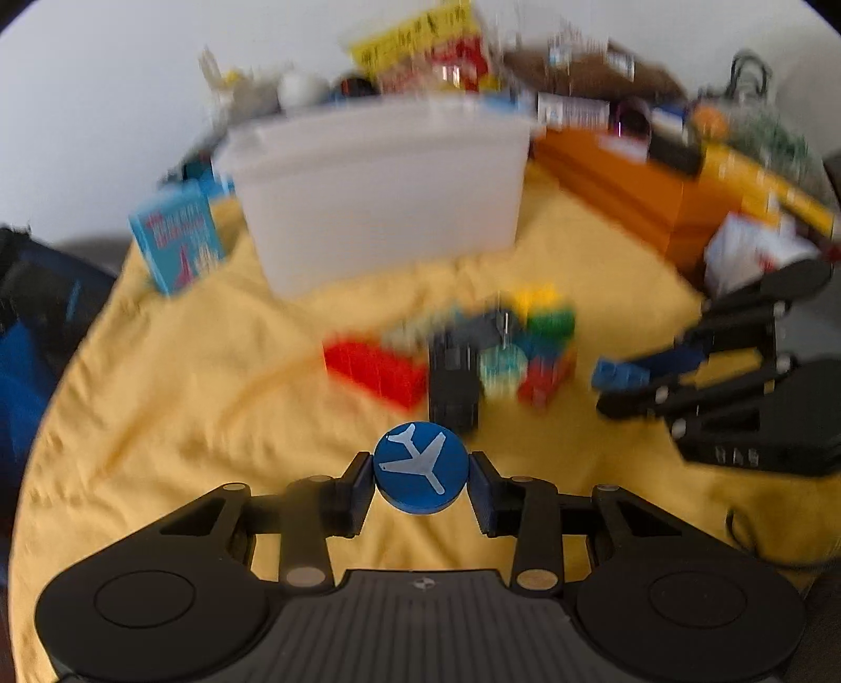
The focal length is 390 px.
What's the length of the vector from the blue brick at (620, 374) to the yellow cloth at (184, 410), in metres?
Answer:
0.283 metres
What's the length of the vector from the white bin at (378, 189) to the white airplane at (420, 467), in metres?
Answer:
0.232 metres
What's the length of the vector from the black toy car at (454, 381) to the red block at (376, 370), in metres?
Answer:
0.049 metres
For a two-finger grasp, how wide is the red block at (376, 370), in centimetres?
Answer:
3.1 centimetres
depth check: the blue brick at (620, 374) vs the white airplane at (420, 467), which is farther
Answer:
the blue brick
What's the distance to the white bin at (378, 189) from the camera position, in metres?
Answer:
0.284 metres
